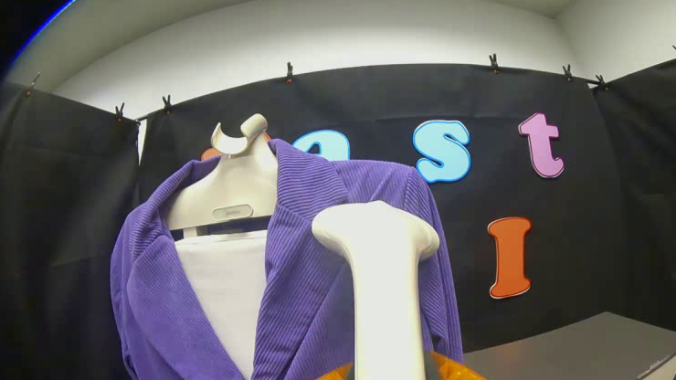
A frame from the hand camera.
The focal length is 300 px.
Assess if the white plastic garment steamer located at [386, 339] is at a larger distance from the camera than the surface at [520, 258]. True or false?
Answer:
false
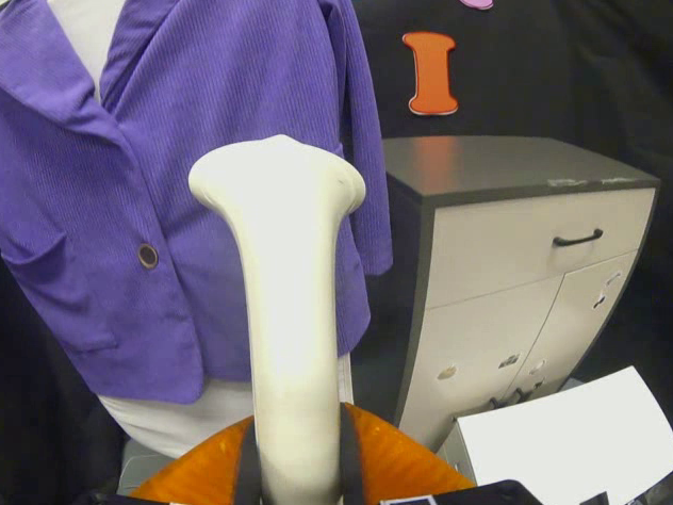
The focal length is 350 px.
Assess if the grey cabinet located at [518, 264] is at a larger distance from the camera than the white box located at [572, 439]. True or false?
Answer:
false
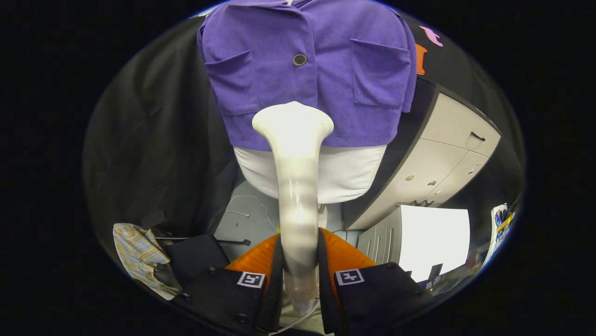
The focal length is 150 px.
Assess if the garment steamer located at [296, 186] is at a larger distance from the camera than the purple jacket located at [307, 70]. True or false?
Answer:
false
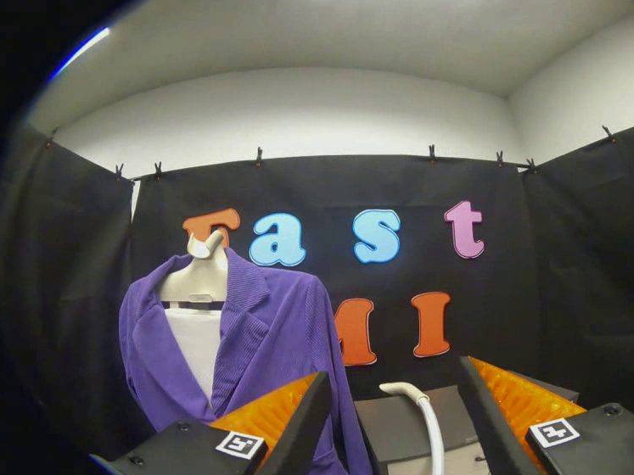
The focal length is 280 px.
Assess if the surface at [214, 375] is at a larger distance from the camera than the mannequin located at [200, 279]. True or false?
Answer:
false
